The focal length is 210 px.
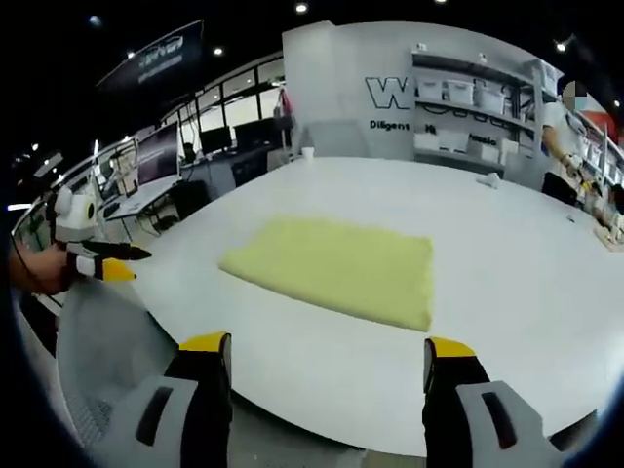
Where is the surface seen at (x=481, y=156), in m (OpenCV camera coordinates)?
(1.692, -0.943, 1.580)

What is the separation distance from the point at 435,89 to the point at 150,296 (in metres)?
2.46

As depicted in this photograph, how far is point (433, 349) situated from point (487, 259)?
35.2 cm

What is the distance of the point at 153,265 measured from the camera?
15.18 inches

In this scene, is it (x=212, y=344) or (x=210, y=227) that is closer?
(x=212, y=344)

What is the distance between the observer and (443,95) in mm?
1410

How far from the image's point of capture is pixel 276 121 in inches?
91.90

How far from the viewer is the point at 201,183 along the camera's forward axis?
225.4cm

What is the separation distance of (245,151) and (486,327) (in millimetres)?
2634

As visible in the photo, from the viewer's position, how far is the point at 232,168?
202.8 centimetres

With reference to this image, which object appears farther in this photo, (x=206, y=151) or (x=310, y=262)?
(x=206, y=151)

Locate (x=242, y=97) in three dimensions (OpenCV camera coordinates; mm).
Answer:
(-1634, -2976, 3140)

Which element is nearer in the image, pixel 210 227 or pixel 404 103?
pixel 210 227

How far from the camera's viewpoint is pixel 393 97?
2.02 m

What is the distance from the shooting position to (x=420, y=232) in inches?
15.95

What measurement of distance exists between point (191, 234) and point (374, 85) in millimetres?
2723

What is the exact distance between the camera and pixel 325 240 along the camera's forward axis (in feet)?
1.32

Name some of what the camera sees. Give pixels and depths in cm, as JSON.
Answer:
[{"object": "small white cup", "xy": [307, 153], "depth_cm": 105.3}]
